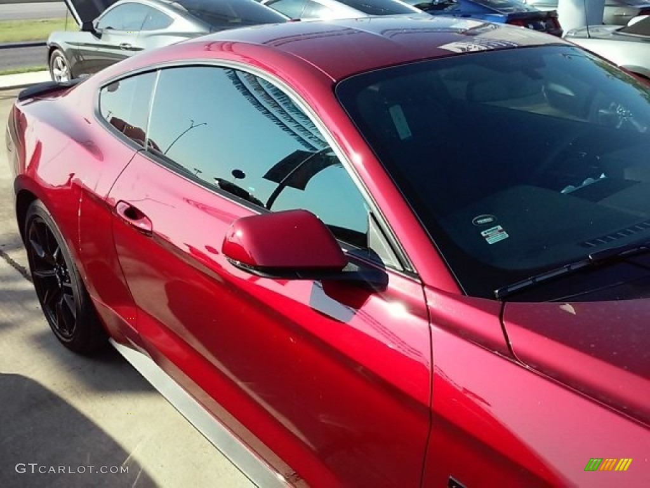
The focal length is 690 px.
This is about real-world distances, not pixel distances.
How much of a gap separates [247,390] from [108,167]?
116cm

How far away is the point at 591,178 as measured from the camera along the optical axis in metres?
2.07

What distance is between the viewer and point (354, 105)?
1995mm

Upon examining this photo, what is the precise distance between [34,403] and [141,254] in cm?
108

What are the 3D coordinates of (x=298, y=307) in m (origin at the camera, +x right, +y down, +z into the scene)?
(-0.07, 0.17, 1.84)

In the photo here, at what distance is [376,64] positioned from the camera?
2.14 meters

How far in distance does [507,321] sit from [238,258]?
2.19ft

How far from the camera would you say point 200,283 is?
86.3 inches

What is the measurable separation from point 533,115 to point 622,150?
300 mm

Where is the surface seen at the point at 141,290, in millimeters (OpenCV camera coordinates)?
(-682, 171, 2566)

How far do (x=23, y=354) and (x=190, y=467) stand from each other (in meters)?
1.28

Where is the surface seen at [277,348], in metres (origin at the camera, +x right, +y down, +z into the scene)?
(-0.13, 0.29, 1.92)

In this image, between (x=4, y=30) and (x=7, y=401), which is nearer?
(x=7, y=401)

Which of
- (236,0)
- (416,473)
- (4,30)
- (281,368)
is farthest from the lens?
(4,30)

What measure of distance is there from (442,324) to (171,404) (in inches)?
59.4

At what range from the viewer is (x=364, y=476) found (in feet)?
5.57

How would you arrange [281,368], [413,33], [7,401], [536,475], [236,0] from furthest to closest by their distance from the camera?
[236,0]
[7,401]
[413,33]
[281,368]
[536,475]

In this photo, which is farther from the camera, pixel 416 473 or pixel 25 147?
pixel 25 147

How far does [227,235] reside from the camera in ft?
5.77

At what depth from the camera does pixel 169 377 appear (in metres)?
2.59

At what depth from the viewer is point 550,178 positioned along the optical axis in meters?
2.01

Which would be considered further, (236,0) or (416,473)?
(236,0)

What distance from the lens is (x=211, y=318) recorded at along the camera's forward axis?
7.14 ft
